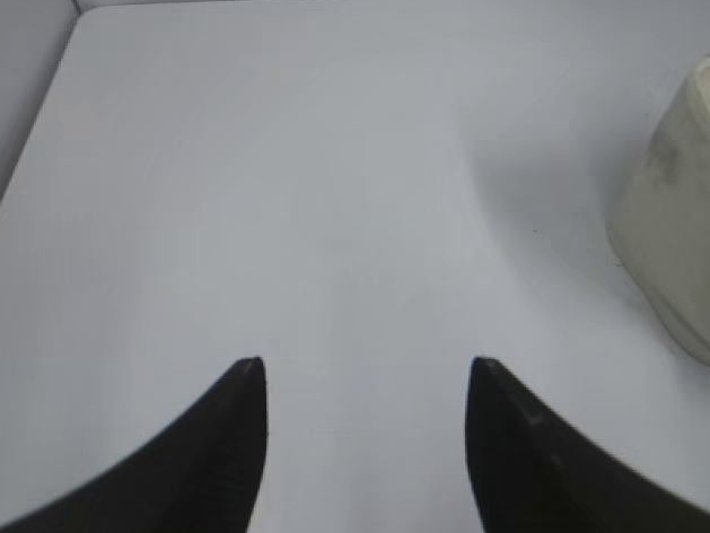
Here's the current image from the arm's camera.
Distance of the spot at pixel 326,133 from the lens in cm? Leave out the unit.
49.9
Please estimate how far the spot at pixel 597,218 lies from the spot at pixel 685,453. Answer in cm. Leave out the unit.
18.2
Between the spot at pixel 355,41 and the spot at pixel 326,133, how far is it in cm? Leave out the unit.
14.5
i need the depth for the spot at pixel 147,68
Answer in cm. Leave out the unit.
55.3
